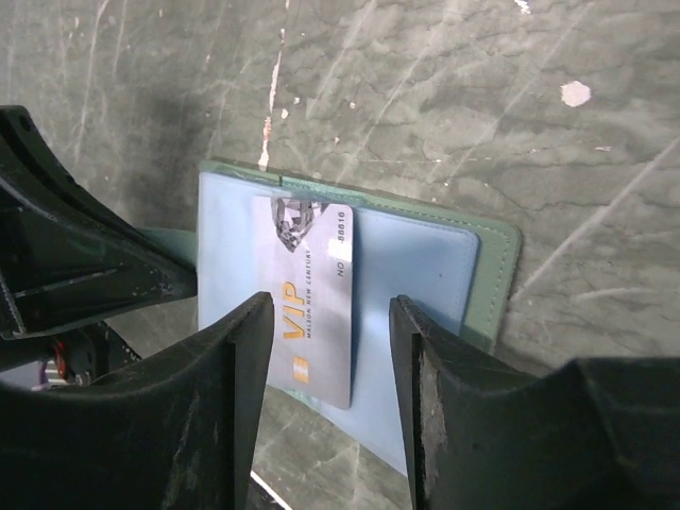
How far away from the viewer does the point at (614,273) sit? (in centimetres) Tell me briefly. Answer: From the viewpoint of this photo, the point at (614,273) is 11.6 cm away.
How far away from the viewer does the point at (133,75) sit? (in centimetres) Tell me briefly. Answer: From the viewpoint of this photo, the point at (133,75) is 24.4 cm away.
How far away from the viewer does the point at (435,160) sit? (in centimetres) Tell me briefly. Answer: From the viewpoint of this photo, the point at (435,160) is 14.2 cm away.
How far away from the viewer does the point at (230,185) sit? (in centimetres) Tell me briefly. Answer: From the viewpoint of this photo, the point at (230,185) is 19.3 cm away.
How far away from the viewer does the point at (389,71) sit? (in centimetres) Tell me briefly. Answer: From the viewpoint of this photo, the point at (389,71) is 14.7 cm away.
